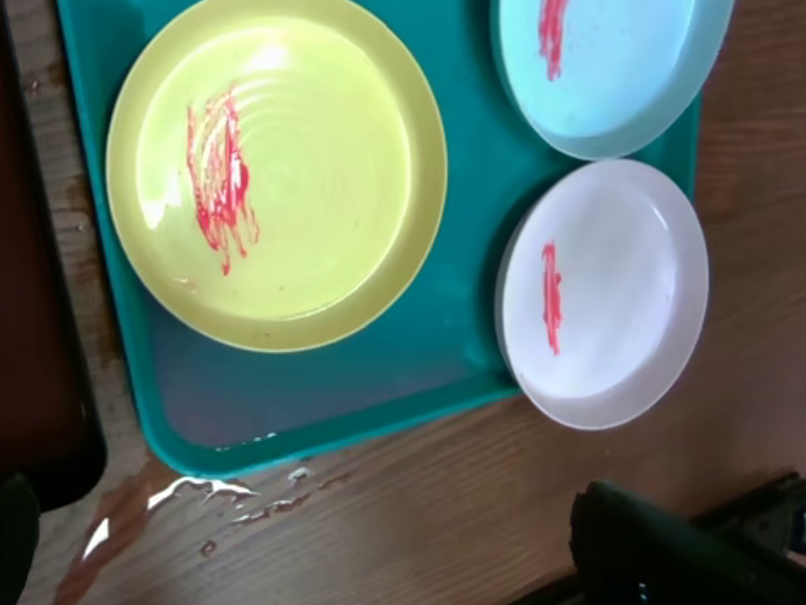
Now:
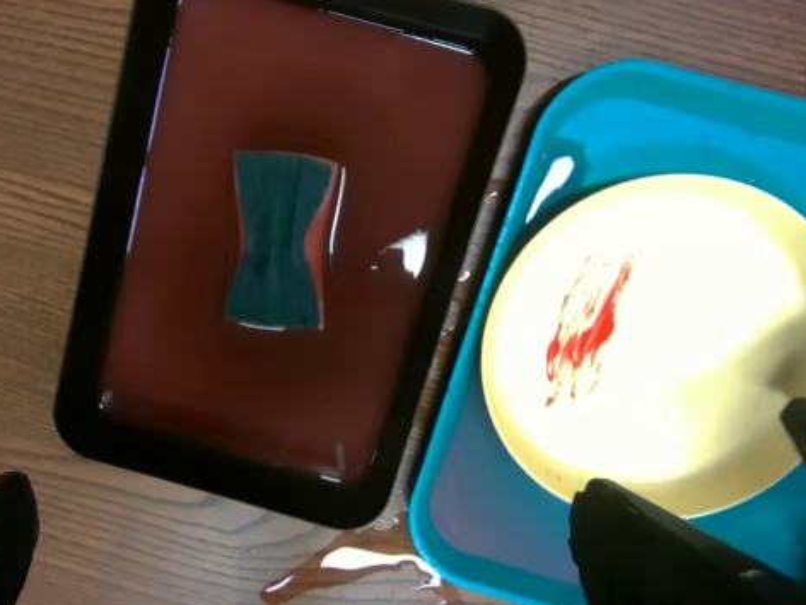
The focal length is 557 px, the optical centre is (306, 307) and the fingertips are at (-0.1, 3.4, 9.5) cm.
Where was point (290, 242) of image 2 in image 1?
out of view
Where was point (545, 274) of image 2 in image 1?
[155, 145]
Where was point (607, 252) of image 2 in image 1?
[203, 94]
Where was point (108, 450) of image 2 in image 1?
out of view
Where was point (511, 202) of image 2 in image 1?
[74, 83]
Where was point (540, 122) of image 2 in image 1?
out of view
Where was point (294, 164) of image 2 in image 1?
out of view
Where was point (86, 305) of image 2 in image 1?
out of view
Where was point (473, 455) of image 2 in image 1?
[183, 356]
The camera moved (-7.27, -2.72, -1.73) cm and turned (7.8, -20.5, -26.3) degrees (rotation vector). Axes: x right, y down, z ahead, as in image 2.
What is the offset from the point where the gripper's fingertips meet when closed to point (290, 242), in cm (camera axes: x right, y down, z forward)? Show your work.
Match in image 1: out of view, so can't triangulate
Depth ≈ 28.9 cm
Right of the camera = (x − centre x) × depth ÷ focal length = (290 − 306) × 28.9 ÷ 557 = -0.8 cm
Down from the camera = (y − centre y) × depth ÷ focal length = (242 − 307) × 28.9 ÷ 557 = -3.4 cm
Offset = (right, down, depth) − fingertips = (-0.8, -3.4, 28.9) − (-0.1, 3.4, 9.5) = (-0.7, -6.8, 19.4) cm
Between the fingers? no
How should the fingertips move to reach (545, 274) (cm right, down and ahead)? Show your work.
Match in image 1: (155, 145)
Lens distortion: small
With the camera's turn undone = (155, 145) rotated by (-7.8, 20.5, 26.3) degrees = (420, 221)
Disparity in x = 420 − 545 = -125 px
Pixels from centre = 420 − 306 = 114 px
Depth = (focal length × move right − pixels from centre × move ahead) ÷ disparity = (557 × (-7.27) − 114 × (-1.73)) ÷ (-125) = (-4049.39 − (-197.22)) ÷ (-125) = -3852.17 ÷ (-125) = 30.8 cm
Right of the camera = (x − centre x) × depth ÷ focal length = (545 − 306) × 30.8 ÷ 557 = 13.2 cm
Down from the camera = (y − centre y) × depth ÷ focal length = (274 − 307) × 30.8 ÷ 557 = -1.8 cm
Offset = (right, down, depth) − fingertips = (13.2, -1.8, 30.8) − (-0.1, 3.4, 9.5) = (13.3, -5.2, 21.3) cm
Between the fingers? no
